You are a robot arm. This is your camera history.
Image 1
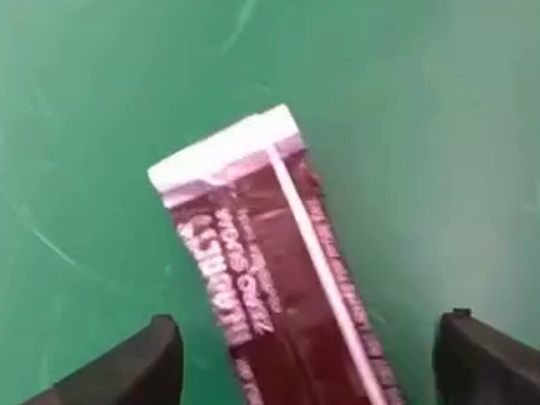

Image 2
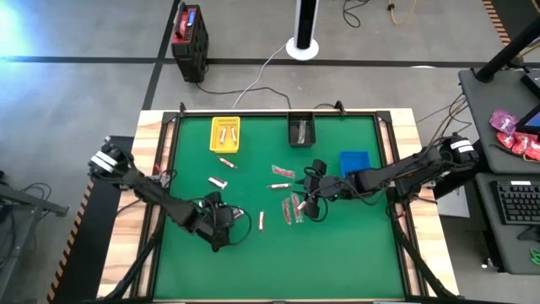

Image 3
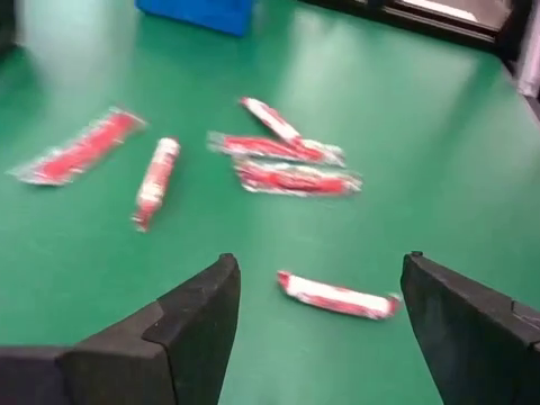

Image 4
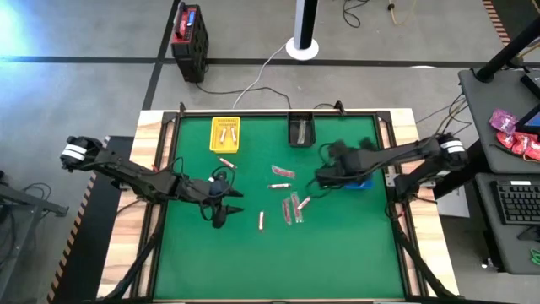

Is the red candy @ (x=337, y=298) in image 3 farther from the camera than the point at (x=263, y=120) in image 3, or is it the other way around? The point at (x=263, y=120) in image 3.
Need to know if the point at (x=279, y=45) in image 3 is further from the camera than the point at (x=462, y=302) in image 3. Yes.
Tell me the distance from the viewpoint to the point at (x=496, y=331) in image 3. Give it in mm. 62 millimetres.
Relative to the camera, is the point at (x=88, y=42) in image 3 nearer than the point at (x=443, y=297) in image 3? No.
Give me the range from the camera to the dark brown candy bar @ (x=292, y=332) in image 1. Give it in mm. 101 millimetres.
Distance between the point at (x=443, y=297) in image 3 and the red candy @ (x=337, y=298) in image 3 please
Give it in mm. 145 millimetres.
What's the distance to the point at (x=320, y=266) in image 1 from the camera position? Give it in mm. 103 millimetres.
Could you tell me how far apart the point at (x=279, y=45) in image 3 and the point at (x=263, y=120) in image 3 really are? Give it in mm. 163 millimetres.
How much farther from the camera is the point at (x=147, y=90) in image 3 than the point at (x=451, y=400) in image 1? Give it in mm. 237 millimetres.
